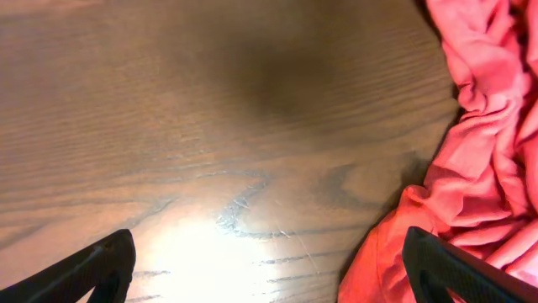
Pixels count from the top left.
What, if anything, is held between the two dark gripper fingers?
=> Nothing is held between them.
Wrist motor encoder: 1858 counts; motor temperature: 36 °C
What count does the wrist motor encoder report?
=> The wrist motor encoder reports 1858 counts.
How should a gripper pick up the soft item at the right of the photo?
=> Pinch a raised fold gently.
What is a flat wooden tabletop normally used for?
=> It is normally used as a surface to place things on or work at.
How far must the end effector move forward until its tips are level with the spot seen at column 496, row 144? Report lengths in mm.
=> 151 mm
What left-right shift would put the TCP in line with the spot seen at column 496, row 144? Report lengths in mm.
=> 204 mm to the right
